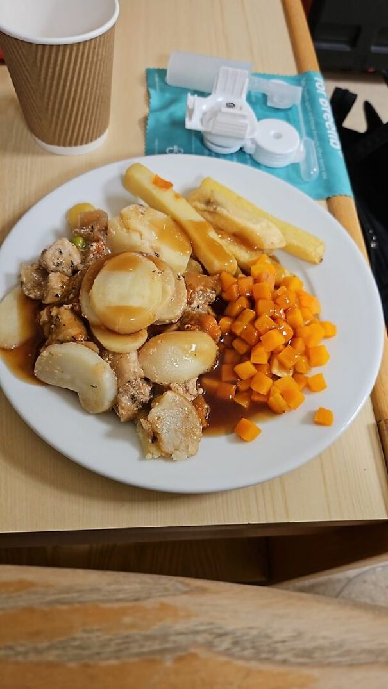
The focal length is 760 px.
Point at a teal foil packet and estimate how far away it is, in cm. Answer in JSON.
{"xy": [313, 116], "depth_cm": 58.9}
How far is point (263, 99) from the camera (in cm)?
58.9
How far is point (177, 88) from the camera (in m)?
0.586
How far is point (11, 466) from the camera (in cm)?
41.6
